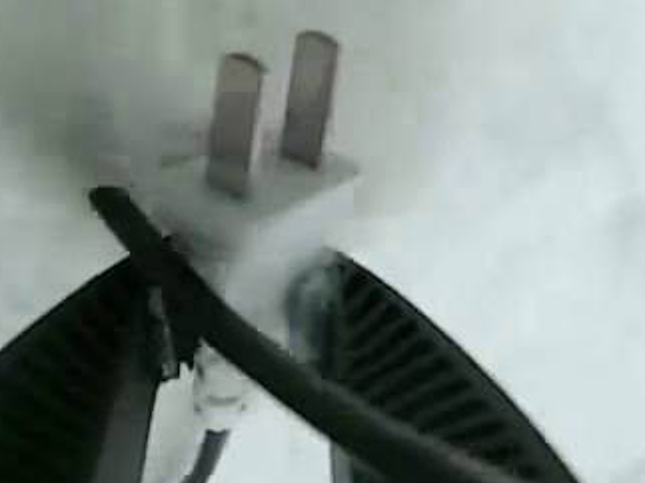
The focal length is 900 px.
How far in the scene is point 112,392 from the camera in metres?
0.103

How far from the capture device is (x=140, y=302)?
0.380ft

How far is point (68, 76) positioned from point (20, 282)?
0.110ft

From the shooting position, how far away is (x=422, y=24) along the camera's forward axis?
10.9cm

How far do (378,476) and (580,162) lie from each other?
5.3 cm

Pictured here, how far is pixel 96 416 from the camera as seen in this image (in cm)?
9.9

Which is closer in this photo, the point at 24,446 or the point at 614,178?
the point at 24,446

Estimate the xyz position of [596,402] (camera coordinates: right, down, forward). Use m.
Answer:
(0.041, 0.024, 0.142)

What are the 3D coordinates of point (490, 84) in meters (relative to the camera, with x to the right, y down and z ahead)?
(0.021, -0.020, 0.114)

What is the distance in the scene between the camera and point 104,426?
0.098m

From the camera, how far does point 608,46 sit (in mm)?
111

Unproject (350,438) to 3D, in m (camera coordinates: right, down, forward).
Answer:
(0.003, 0.020, 0.093)

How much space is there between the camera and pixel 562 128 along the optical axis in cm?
11.7

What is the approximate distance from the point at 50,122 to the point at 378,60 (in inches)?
1.71

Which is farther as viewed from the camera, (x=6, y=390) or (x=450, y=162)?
(x=450, y=162)

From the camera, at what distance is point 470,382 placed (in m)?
0.106

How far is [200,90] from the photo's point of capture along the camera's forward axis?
113 mm

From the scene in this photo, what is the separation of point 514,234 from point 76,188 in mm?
60

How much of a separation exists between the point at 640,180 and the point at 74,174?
2.97 inches

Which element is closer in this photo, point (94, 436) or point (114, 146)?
point (94, 436)
